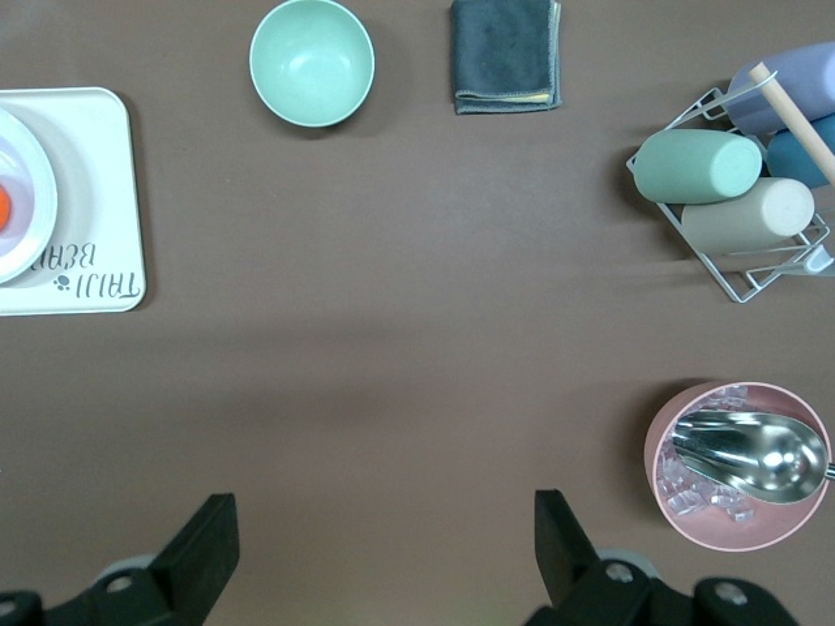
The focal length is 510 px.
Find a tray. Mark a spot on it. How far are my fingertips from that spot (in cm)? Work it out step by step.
Where the fingertips would meet: pixel (387, 498), depth ~ 16.4 cm
Tray: pixel (88, 270), depth ~ 62.1 cm
Ahead = object depth - fingertip depth = 62.1 - 16.4 = 45.7 cm
Right of the fingertips ~ -40.2 cm
Down from the fingertips ~ -11.5 cm
Total distance = sqrt(ahead**2 + right**2 + down**2) = sqrt(45.7**2 + (-40.2)**2 + (-11.5)**2) = 61.9 cm
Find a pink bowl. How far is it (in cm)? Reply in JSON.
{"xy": [709, 527], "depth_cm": 59.4}
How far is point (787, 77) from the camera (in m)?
0.461
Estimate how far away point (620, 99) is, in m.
0.593
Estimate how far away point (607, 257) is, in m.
0.616
